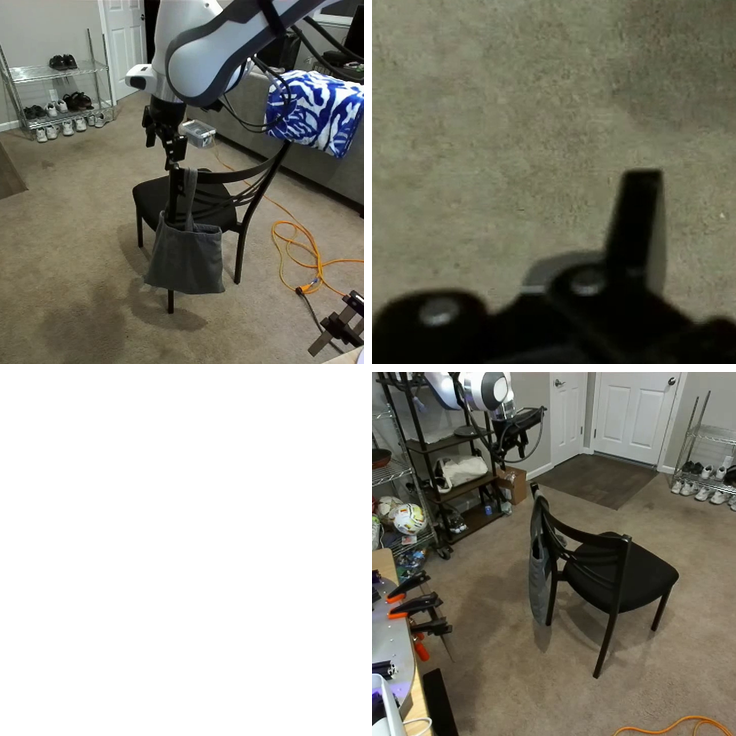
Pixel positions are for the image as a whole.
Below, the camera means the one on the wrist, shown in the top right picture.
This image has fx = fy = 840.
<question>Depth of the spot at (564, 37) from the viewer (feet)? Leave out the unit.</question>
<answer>4.1</answer>
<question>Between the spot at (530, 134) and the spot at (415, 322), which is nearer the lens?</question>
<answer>spot at (415, 322)</answer>
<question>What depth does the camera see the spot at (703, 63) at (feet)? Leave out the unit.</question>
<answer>3.9</answer>
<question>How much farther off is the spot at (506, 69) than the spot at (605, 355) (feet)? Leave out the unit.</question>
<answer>3.9</answer>
